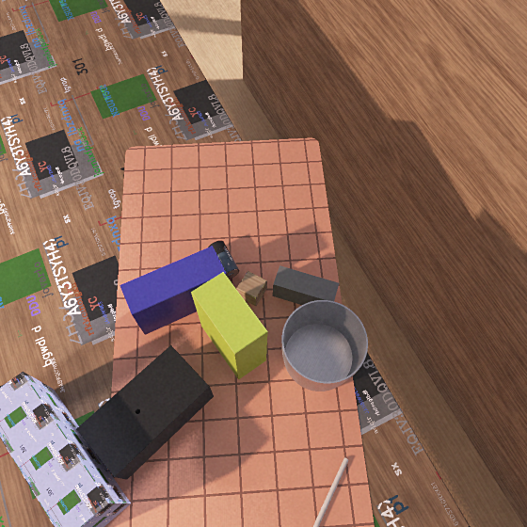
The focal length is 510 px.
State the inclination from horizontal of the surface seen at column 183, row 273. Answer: Approximately 0 degrees.
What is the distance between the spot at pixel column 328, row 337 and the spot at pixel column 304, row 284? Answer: Approximately 77 mm.
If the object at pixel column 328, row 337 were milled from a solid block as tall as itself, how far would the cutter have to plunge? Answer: Approximately 69 mm.
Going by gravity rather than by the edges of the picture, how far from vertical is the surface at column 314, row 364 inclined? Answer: Approximately 90 degrees.
